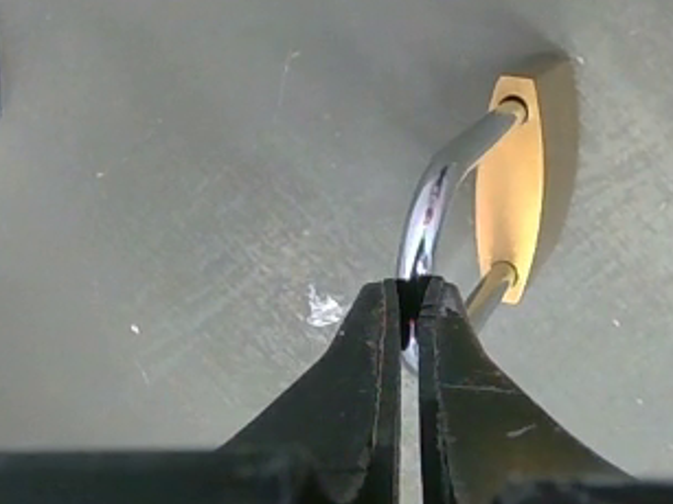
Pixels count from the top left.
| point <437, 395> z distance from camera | 9.4 centimetres. |
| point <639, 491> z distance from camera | 3.3 centimetres. |
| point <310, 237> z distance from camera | 26.5 centimetres. |
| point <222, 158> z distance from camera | 26.2 centimetres. |
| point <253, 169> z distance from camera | 26.1 centimetres. |
